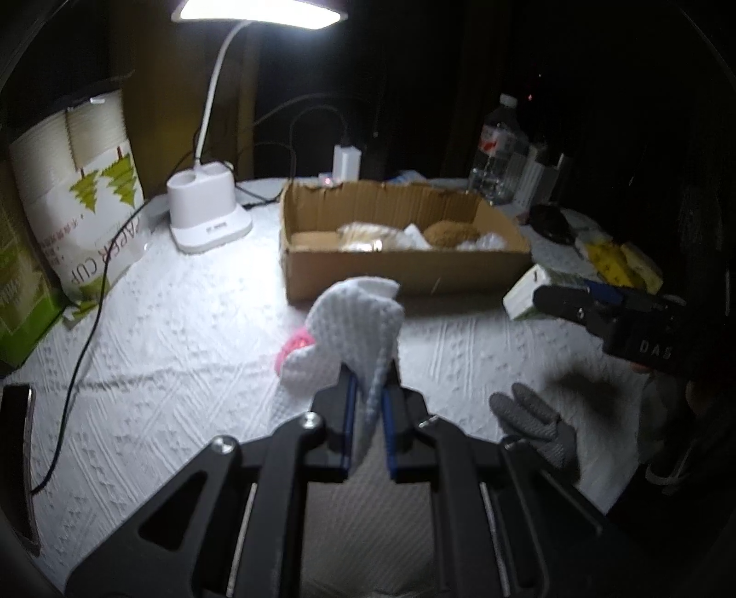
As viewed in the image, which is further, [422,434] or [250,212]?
[250,212]

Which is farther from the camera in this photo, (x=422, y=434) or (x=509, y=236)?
(x=509, y=236)

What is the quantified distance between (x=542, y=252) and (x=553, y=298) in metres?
0.318

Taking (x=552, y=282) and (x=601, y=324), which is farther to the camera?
(x=552, y=282)

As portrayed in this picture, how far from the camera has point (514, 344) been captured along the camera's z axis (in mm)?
262

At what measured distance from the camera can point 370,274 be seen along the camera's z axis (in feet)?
0.807

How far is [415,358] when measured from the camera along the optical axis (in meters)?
0.236

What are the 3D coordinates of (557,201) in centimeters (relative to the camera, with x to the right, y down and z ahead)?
(46.3, -23.3, 54.3)

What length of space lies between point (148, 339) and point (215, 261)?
0.387 ft

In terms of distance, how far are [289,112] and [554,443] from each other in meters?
0.653

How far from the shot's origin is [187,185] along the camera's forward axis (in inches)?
10.44

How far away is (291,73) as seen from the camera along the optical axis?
0.409 meters

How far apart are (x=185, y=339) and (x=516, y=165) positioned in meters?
0.638

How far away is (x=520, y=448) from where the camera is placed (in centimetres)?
6.3

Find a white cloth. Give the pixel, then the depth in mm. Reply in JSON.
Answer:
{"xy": [359, 322], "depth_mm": 104}

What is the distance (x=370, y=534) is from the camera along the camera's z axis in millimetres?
131

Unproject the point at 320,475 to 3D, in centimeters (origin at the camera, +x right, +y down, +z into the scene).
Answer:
(-1.3, 4.9, 6.7)

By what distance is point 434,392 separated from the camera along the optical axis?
0.215 metres
